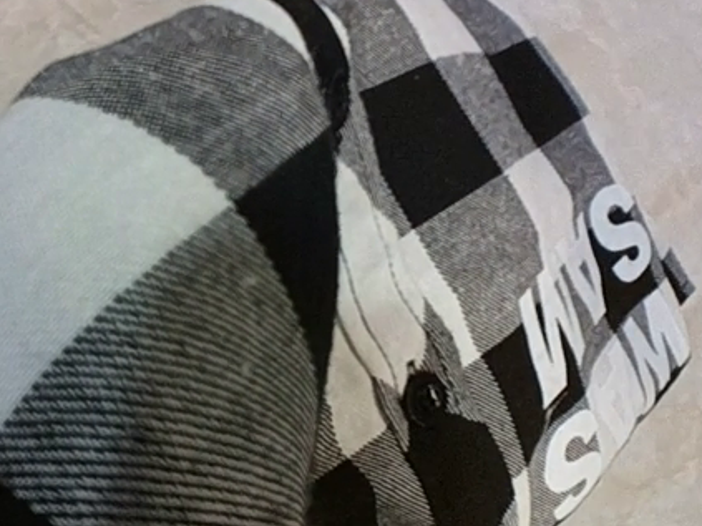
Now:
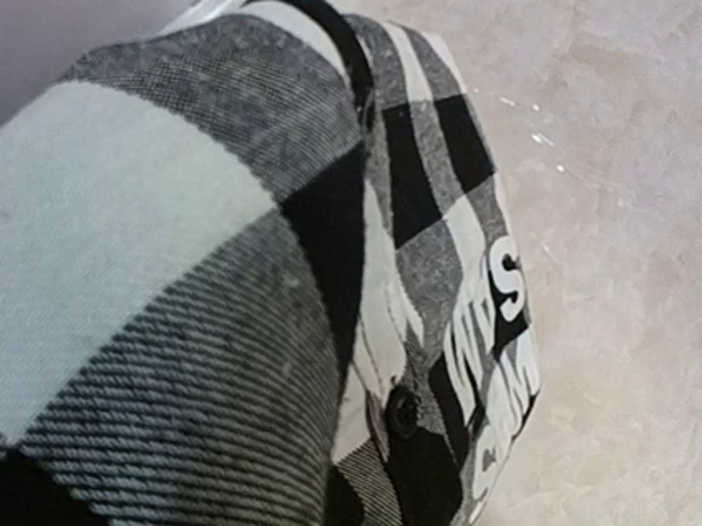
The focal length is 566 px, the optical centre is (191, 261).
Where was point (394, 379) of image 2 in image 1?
moved
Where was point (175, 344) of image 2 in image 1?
moved
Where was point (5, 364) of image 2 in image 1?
moved
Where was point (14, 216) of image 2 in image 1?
moved
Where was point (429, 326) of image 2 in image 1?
moved
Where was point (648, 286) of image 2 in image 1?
hidden
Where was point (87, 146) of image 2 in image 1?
moved
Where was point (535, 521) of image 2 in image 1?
out of view
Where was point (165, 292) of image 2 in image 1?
moved
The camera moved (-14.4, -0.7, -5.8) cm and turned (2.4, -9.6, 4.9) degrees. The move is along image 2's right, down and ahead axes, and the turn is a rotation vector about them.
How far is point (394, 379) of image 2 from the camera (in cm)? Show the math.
In image 1: it moved, so can't triangulate
Estimated depth ~ 12.2 cm
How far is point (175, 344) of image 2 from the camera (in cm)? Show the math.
In image 1: it moved, so can't triangulate
Estimated depth ~ 5.3 cm
